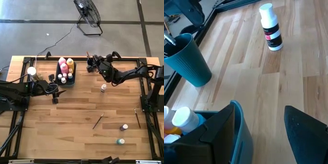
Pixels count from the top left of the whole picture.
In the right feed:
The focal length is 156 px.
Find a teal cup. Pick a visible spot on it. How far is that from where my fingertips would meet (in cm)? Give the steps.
Where the fingertips would meet: at (260, 114), depth: about 11.0 cm
Teal cup: at (190, 60), depth: about 32.0 cm
Ahead = object depth - fingertip depth = 32.0 - 11.0 = 21.0 cm
Right of the fingertips: about -12.5 cm
Down from the fingertips: about -7.4 cm
Total distance = sqrt(ahead^2 + right^2 + down^2) = sqrt(21.0^2 + (-12.5)^2 + (-7.4)^2) = 25.5 cm
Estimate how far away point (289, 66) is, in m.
0.320
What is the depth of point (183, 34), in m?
0.339
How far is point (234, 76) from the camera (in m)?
0.360
